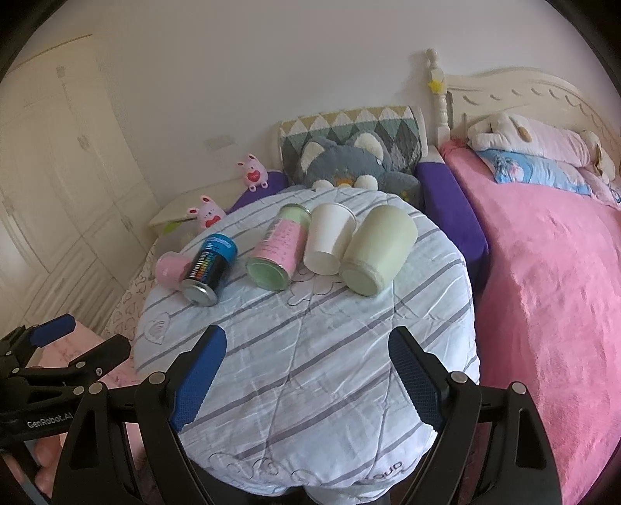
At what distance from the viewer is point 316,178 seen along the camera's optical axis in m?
0.952

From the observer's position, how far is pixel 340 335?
0.858 feet

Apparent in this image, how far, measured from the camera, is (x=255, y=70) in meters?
0.951

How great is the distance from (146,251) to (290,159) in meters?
1.571

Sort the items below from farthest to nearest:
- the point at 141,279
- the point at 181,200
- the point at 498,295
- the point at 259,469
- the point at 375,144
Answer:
the point at 181,200, the point at 141,279, the point at 375,144, the point at 498,295, the point at 259,469

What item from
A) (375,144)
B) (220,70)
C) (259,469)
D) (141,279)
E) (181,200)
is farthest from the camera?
(181,200)

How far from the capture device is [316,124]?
99.6cm

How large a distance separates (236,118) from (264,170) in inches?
21.48

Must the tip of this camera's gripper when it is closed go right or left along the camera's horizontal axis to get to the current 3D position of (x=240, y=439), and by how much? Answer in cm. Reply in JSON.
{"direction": "left", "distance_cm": 6.9}

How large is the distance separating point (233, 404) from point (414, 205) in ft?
2.695

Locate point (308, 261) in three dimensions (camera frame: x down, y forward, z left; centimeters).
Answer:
(-0.7, 32.2, -0.4)

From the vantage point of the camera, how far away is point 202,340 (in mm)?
98

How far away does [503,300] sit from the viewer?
0.419 metres

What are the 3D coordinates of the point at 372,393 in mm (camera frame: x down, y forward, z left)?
(122, 202, -64)

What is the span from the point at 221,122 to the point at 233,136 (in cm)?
12.8

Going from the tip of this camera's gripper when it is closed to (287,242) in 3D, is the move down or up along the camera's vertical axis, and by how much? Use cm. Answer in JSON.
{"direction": "up", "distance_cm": 6.9}

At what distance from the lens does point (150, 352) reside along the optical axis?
0.304m

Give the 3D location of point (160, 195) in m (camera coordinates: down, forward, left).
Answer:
(-0.637, 1.813, 1.319)

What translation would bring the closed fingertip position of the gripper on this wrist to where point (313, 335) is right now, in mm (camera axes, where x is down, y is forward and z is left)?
(43, 141, -7)

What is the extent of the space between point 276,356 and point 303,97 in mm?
1246

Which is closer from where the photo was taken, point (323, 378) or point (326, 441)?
point (326, 441)

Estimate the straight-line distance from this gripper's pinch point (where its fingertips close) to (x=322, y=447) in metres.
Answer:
0.138

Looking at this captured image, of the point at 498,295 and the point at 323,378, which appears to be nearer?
the point at 323,378

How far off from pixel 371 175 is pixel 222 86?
1033 millimetres

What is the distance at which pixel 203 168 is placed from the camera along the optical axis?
4.968 feet

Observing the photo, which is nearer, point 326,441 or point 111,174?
point 326,441

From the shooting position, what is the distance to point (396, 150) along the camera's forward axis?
89.5 cm
